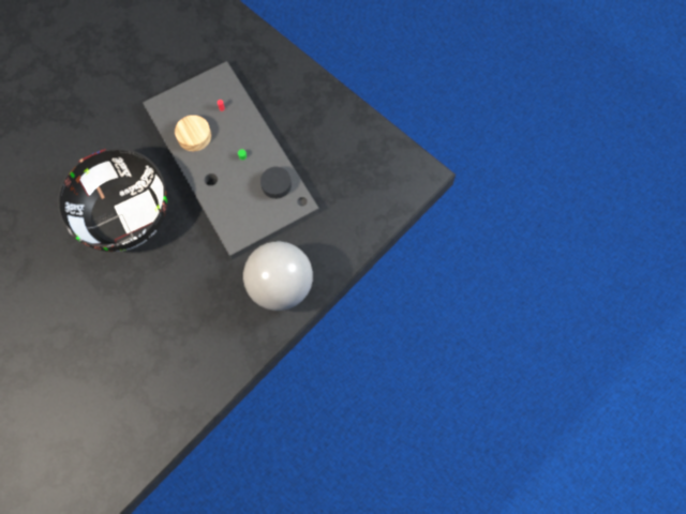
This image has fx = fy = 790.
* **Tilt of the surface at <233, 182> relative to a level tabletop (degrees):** 0
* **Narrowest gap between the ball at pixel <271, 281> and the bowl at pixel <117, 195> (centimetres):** 10
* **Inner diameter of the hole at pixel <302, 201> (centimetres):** 1
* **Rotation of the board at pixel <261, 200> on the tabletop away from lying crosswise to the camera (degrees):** 60
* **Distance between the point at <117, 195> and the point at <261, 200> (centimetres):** 15
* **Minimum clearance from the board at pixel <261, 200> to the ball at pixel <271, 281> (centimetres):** 2
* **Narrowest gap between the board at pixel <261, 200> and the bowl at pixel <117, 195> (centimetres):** 3
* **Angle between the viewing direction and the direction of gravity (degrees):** 20
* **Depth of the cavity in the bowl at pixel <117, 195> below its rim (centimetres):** 4
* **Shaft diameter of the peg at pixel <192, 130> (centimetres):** 4
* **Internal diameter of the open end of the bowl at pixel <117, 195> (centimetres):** 10
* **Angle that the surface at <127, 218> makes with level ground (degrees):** 0
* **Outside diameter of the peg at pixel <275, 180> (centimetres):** 3
